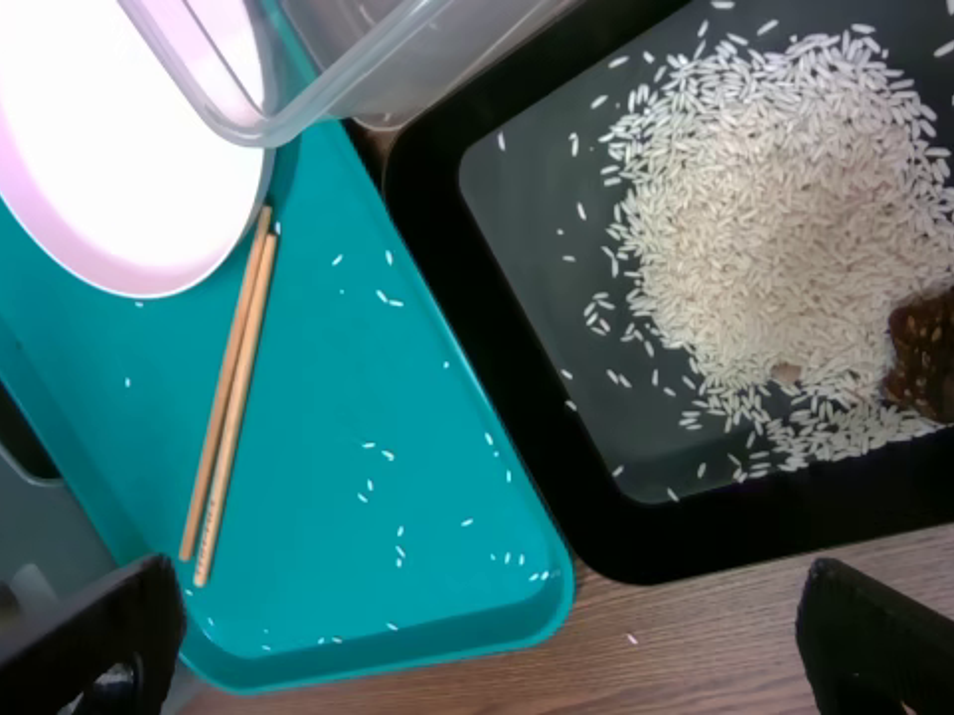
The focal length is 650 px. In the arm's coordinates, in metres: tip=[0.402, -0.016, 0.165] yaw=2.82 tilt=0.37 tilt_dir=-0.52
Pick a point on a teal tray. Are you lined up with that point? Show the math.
Teal tray: at (309, 614)
Going straight down, the gripper lands at: (649, 302)
Offset right in the image ≈ -0.177 m
Offset up in the image ≈ -0.208 m
Image right, in the arm's axes = (cos(yaw), sin(yaw)) = (cos(2.82), sin(2.82)) = (-0.949, 0.316)
Image up, in the arm's axes = (-sin(yaw), cos(yaw)) = (-0.316, -0.949)
Move = offset right × image right + offset up × image up = -0.177 × (-0.949, 0.316) + (-0.208) × (-0.316, -0.949) = (0.234, 0.141) m
Goal = tip + move = (0.402, -0.016) + (0.234, 0.141) = (0.636, 0.125) m
Distance to move = √(0.234² + 0.141²) = 0.273 m
Lined up (within 0.02 m)? 0.273 ≥ 0.02, so no
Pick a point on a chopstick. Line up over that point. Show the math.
Chopstick: at (265, 211)
Going straight down, the gripper lands at: (649, 302)
Offset right in the image ≈ -0.172 m
Offset up in the image ≈ 0.025 m
Image right, in the arm's axes = (cos(yaw), sin(yaw)) = (cos(2.82), sin(2.82)) = (-0.949, 0.316)
Image up, in the arm's axes = (-sin(yaw), cos(yaw)) = (-0.316, -0.949)
Move = offset right × image right + offset up × image up = -0.172 × (-0.949, 0.316) + 0.025 × (-0.316, -0.949) = (0.155, -0.078) m
Goal = tip + move = (0.402, -0.016) + (0.155, -0.078) = (0.557, -0.094) m
Distance to move = √(0.155² + (-0.078)²) = 0.174 m
Lined up already (within 0.02 m)? 0.174 ≥ 0.02, so no
